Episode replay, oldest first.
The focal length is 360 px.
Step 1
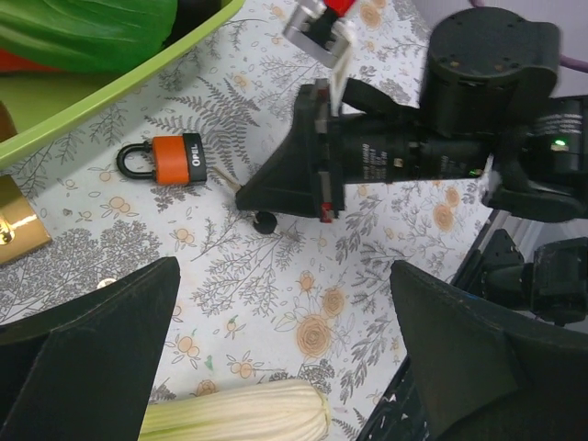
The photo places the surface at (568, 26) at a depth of 49.0 cm.
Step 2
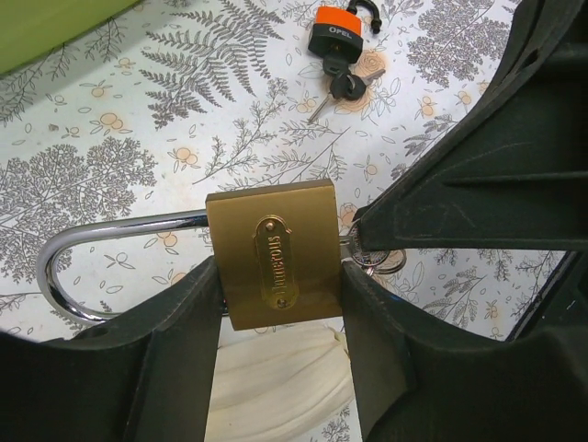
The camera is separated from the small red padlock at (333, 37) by 29.9 cm.
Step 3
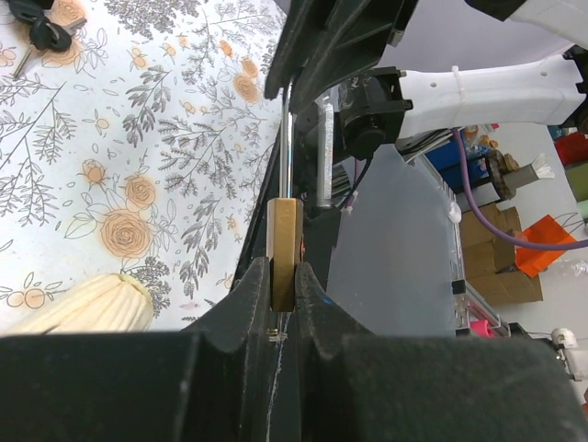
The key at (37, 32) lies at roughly 26.5 cm from the camera.
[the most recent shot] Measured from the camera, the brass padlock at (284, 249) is 14.4 cm away.
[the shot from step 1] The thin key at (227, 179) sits 35.2 cm from the camera.
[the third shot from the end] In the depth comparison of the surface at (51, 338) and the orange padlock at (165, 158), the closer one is the surface at (51, 338).
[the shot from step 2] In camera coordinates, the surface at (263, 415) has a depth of 18.8 cm.
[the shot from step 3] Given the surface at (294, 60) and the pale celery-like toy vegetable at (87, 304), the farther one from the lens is the pale celery-like toy vegetable at (87, 304).
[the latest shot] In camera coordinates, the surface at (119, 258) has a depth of 27.7 cm.
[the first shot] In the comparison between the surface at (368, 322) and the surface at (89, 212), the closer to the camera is the surface at (89, 212).
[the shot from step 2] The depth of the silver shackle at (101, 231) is 14.9 cm.
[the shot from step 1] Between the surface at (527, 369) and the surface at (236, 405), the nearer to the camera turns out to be the surface at (527, 369).
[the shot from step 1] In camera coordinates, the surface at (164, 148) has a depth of 30.7 cm.
